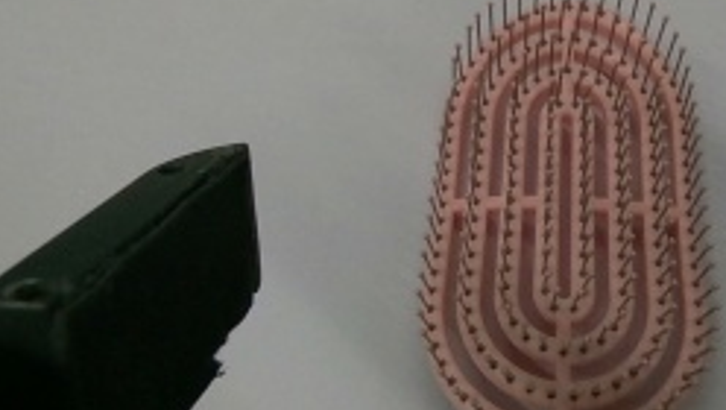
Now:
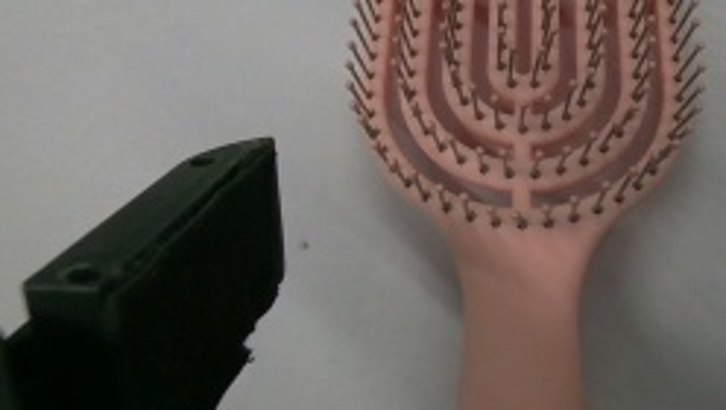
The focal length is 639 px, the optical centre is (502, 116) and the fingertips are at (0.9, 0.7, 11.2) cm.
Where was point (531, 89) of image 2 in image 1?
[570, 313]
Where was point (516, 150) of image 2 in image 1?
[558, 373]
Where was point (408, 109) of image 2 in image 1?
[464, 326]
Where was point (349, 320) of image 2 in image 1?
out of view
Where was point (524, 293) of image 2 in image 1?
out of view
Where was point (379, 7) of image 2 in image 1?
[440, 227]
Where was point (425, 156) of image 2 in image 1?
[480, 373]
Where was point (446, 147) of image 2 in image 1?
[497, 366]
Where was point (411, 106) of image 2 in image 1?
[467, 324]
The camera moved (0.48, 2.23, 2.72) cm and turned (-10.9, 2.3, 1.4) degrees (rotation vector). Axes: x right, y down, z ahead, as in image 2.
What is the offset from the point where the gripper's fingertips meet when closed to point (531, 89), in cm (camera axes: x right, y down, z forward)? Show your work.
Same point in image 1: (570, 313)
Lens distortion: small
With the camera's turn undone = (570, 313) rotated by (10.9, -2.3, -1.4) degrees = (545, 184)
Disparity in y = 184 − 89 = 95 px
Pixels from centre = 184 − 116 = 68 px
Depth = (focal length × move down − pixels from centre × move ahead) / disparity = (639 × 2.23 − 68 × 2.72) / 95 = (1424.97 − 184.96) / 95 = 1240.01 / 95 = 13.1 cm
Right of the camera = (x − centre x) × depth / focal length = (531 − 502) × 13.1 / 639 = 0.6 cm
Down from the camera = (y − centre y) × depth / focal length = (89 − 116) × 13.1 / 639 = -0.6 cm
Offset = (right, down, depth) − fingertips = (0.6, -0.6, 13.1) − (0.9, 0.7, 11.2) = (-0.3, -1.3, 1.9) cm
Between the fingers? no
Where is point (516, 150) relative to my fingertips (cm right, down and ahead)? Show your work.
Same point in image 1: (558, 373)
Lens distortion: small
With the camera's turn undone = (558, 373) rotated by (10.9, -2.3, -1.4) degrees = (534, 239)
Disparity in y = 239 − 150 = 89 px
Pixels from centre = 239 − 116 = 123 px
Depth = (focal length × move down − pixels from centre × move ahead) / disparity = (639 × 2.23 − 123 × 2.72) / 89 = (1424.97 − 334.56) / 89 = 1090.41 / 89 = 12.3 cm
Right of the camera = (x − centre x) × depth / focal length = (516 − 502) × 12.3 / 639 = 0.3 cm
Down from the camera = (y − centre y) × depth / focal length = (150 − 116) × 12.3 / 639 = 0.7 cm
Offset = (right, down, depth) − fingertips = (0.3, 0.7, 12.3) − (0.9, 0.7, 11.2) = (-0.6, 0.0, 1.1) cm
Between the fingers? maybe
